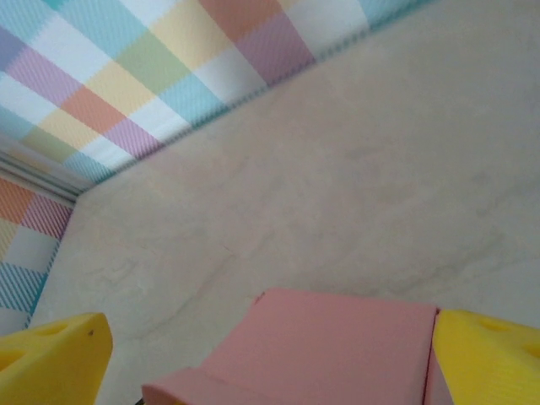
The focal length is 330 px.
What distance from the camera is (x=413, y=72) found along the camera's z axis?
365mm

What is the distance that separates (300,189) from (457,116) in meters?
0.172

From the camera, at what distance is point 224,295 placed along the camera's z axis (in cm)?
38.0

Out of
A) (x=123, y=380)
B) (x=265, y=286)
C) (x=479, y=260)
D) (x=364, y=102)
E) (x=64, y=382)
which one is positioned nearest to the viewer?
(x=64, y=382)

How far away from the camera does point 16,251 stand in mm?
724

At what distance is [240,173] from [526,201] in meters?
0.321

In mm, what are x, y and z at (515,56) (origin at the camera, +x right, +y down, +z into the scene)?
(229, -135, 302)

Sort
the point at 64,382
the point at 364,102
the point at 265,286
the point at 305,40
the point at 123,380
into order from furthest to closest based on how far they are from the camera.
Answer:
1. the point at 305,40
2. the point at 123,380
3. the point at 364,102
4. the point at 265,286
5. the point at 64,382

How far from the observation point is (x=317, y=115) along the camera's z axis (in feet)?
1.396

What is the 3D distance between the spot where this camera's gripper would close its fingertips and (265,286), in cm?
26.5

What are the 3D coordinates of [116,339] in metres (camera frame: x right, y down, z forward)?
(-0.212, 0.192, 0.464)

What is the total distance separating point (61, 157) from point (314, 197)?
0.636 meters

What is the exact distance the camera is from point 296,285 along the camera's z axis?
0.331 m

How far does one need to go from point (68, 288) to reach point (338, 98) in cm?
58.4

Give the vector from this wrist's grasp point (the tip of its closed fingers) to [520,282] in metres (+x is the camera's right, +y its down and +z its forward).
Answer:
(0.173, 0.019, 0.133)

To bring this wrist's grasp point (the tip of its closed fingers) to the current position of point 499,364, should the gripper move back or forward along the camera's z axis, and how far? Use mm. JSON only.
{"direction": "back", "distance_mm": 24}

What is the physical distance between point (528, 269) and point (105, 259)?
0.591 m

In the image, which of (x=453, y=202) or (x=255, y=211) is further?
(x=255, y=211)

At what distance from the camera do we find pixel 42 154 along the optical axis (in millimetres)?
731

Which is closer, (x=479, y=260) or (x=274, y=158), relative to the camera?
(x=479, y=260)

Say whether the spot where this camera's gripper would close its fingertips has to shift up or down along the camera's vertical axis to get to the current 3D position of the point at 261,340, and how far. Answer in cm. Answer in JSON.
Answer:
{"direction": "down", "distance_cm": 6.5}

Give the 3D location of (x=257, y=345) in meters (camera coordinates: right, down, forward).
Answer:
(-0.006, 0.102, 0.237)

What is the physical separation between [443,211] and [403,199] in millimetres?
36

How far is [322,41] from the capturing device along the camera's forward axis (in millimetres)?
477

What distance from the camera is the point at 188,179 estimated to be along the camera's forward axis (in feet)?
1.775

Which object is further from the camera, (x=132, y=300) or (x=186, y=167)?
(x=186, y=167)

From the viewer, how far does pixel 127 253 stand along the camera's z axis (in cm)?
54.9
